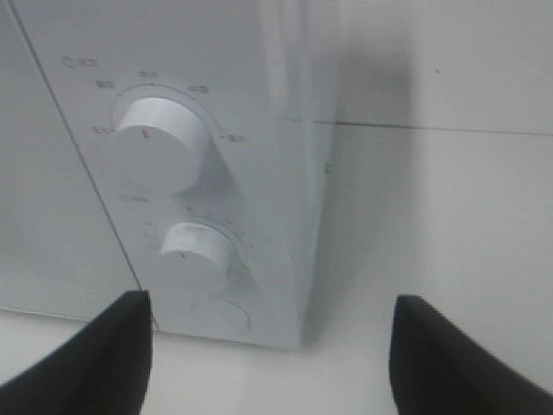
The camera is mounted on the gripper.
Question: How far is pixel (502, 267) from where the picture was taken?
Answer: 0.352 m

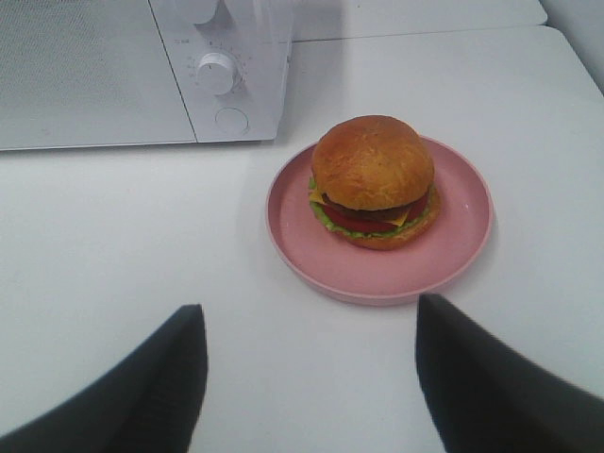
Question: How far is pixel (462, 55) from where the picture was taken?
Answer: 0.608 m

